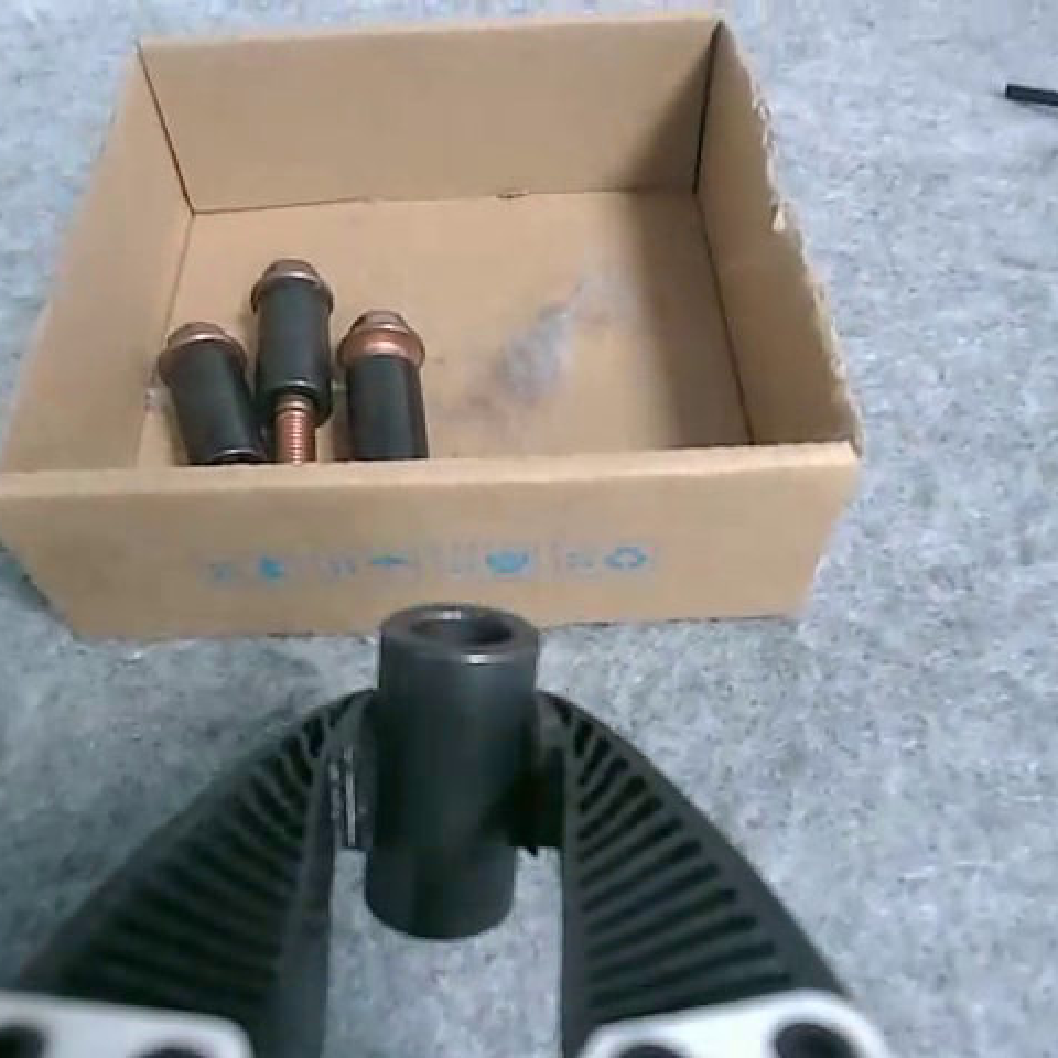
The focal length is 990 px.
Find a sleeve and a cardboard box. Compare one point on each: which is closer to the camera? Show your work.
Sleeve: pixel (450, 816), depth ~ 11.8 cm
Cardboard box: pixel (435, 552), depth ~ 18.3 cm
Comparison: 11.8 < 18.3
Closer to the camera: sleeve
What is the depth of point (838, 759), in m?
0.19
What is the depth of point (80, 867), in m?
0.18
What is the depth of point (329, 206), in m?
0.29
